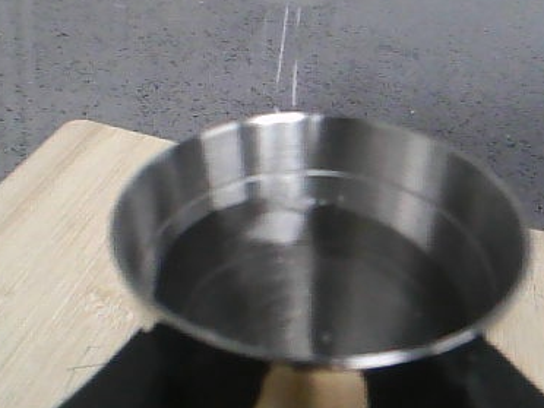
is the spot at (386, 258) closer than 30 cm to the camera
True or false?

True

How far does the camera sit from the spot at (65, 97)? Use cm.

Depth: 39.0 cm.

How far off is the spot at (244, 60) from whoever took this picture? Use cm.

45.7 cm, roughly.

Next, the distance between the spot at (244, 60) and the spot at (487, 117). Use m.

0.157 m or so.

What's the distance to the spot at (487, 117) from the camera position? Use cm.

Its depth is about 43.7 cm.

